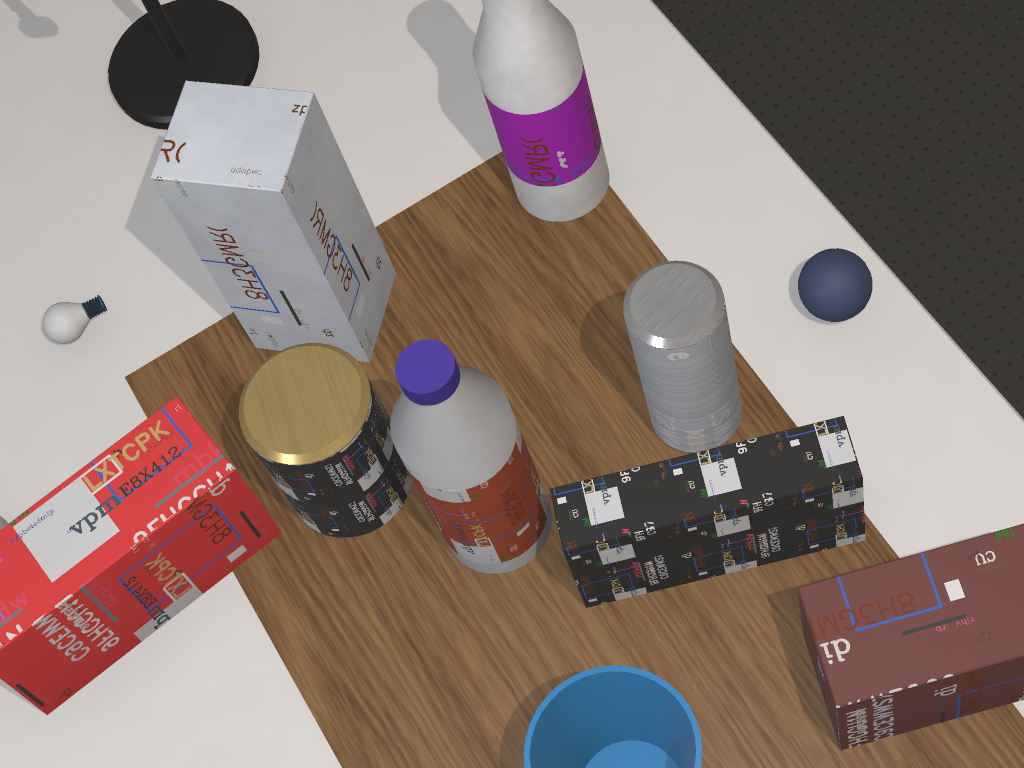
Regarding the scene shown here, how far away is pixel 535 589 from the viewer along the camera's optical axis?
3.535ft

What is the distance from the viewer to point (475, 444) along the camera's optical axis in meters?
0.961

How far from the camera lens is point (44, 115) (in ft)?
4.273

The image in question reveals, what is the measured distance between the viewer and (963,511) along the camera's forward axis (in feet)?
3.459

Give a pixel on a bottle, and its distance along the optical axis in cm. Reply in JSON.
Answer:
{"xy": [468, 460], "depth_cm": 96.4}

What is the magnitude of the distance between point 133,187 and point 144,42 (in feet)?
0.358

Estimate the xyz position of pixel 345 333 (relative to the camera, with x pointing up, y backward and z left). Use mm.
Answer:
(30, -1135, 99)

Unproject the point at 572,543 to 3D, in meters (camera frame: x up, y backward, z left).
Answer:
(-0.083, -0.993, -0.031)

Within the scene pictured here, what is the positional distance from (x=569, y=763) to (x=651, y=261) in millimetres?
322

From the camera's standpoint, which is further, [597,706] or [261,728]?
[261,728]

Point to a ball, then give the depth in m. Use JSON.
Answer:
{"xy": [835, 285], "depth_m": 1.088}

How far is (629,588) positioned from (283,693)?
205 millimetres

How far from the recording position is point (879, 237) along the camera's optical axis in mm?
1887

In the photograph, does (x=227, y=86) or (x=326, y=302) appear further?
(x=326, y=302)

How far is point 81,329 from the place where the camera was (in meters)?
1.200

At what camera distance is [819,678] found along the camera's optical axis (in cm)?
100.5

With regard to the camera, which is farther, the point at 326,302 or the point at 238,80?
the point at 238,80

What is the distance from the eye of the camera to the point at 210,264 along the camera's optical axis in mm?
1094

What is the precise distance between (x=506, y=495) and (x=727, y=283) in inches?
8.85
